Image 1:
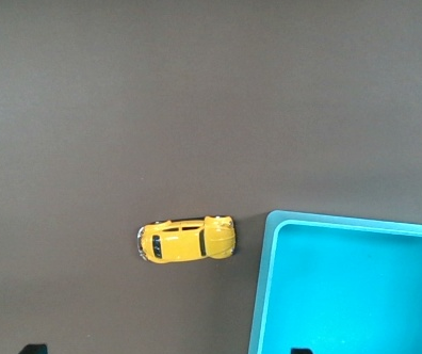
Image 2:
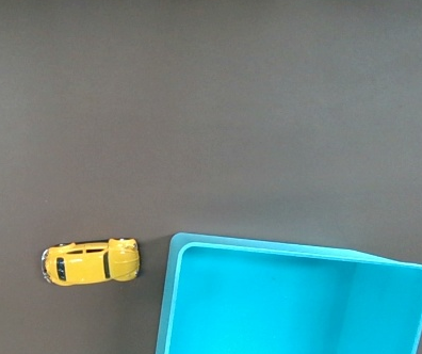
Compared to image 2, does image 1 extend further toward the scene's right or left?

Left.

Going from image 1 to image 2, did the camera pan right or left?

Right.

